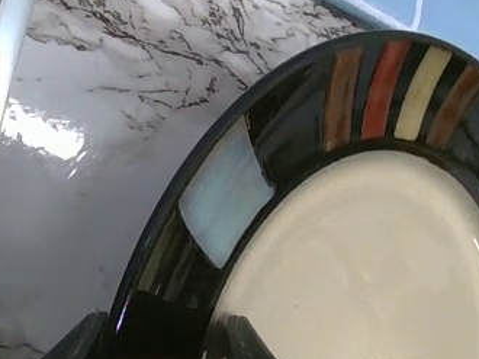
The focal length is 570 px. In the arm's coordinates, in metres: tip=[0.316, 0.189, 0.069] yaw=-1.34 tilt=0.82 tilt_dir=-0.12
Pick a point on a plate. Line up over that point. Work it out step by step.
Plate: at (370, 208)
Going straight down, the gripper lands at: (165, 327)
Error right in the image ~ 0.072 m
Error up in the image ~ 0.030 m
Image right, in the arm's axes = (cos(yaw), sin(yaw)) = (cos(-1.34), sin(-1.34)) = (0.229, -0.973)
Image up, in the arm's axes = (-sin(yaw), cos(yaw)) = (0.973, 0.229)
Move = error right * image right + error up * image up = 0.072 * (0.229, -0.973) + 0.030 * (0.973, 0.229) = (0.046, -0.063) m
Goal = tip + move = (0.316, 0.189) + (0.046, -0.063) = (0.362, 0.126) m
Length of the move = sqrt(0.046**2 + (-0.063)**2) = 0.078 m
Lined up before the move (within 0.02 m)? 0.078 >= 0.02, so no
